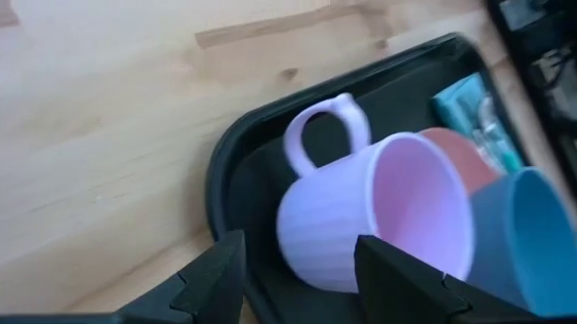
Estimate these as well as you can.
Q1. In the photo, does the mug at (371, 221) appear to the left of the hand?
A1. no

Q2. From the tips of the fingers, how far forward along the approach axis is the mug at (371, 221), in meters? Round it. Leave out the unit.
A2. 0.04

